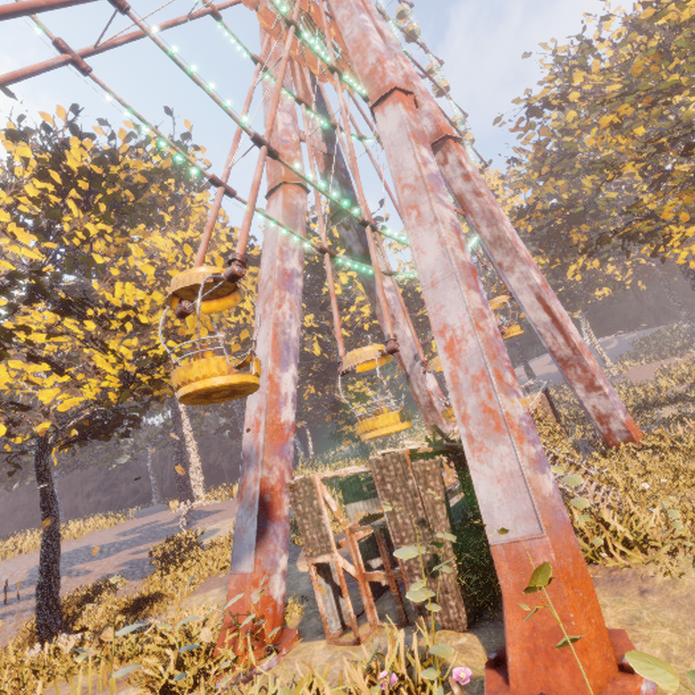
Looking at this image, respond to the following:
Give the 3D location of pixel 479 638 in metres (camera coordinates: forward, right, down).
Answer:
(8.61, 2.68, 5.79)

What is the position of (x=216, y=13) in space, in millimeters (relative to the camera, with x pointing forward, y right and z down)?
(15527, -4843, -12470)

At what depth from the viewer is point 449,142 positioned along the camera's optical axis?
17.5 meters

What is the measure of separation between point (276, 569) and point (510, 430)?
801 centimetres

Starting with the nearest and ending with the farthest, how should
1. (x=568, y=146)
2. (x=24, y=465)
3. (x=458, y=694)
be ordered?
(x=458, y=694) → (x=568, y=146) → (x=24, y=465)

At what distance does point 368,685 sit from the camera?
25.2 feet

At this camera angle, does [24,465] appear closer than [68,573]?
No

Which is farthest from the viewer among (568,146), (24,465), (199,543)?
(24,465)

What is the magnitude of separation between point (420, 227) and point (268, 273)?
22.9ft

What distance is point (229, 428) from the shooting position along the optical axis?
6943 cm

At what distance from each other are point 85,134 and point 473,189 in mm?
17388

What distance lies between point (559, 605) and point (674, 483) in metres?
9.33

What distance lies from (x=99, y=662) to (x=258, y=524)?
6491 mm

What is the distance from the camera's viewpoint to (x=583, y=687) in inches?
242

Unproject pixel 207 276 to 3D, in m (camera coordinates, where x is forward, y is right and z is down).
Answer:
(8.90, -2.87, -1.50)

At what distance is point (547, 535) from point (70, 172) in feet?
65.8

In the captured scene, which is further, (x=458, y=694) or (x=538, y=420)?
(x=538, y=420)

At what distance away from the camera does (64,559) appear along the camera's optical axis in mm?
30197

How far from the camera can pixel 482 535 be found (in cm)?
1041

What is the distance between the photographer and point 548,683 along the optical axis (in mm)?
6464

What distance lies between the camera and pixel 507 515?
780 cm

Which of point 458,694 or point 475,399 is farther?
point 475,399

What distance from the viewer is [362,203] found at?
14607 millimetres
